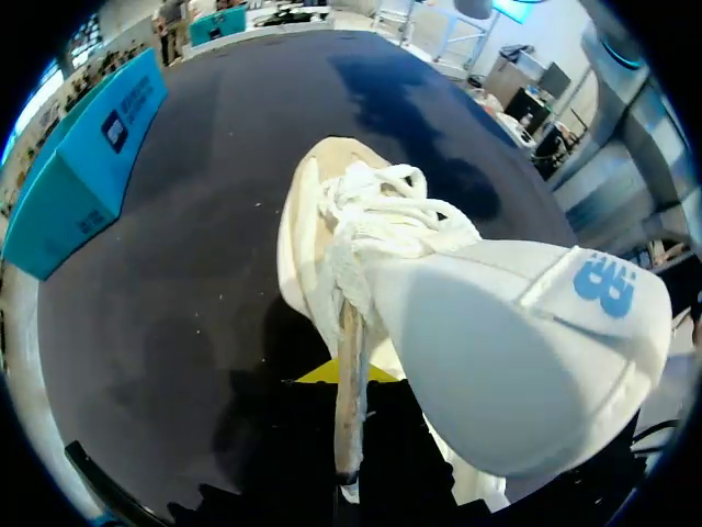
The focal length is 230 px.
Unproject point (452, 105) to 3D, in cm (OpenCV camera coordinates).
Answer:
(18.7, -29.5, 31.2)

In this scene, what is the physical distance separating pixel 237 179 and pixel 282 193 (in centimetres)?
5.6

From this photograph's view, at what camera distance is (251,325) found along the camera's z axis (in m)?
0.16

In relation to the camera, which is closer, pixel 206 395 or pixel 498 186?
pixel 206 395

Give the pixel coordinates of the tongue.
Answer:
[505, 363]

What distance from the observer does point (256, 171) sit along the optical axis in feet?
0.69

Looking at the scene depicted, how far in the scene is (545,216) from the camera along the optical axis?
0.824ft

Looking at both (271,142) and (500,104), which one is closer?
(271,142)

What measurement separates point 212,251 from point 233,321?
6.5 centimetres

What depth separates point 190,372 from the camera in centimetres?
14.3

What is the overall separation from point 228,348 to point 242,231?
10.1cm

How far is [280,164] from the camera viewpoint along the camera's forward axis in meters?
0.22

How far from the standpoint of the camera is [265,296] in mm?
173

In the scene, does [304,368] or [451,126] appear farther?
[451,126]

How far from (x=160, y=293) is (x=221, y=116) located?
254mm

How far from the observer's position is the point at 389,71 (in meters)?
0.34

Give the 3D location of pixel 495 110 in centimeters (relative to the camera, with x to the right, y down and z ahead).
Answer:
(133.6, -145.1, 142.8)

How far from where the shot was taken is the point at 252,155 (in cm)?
21.9
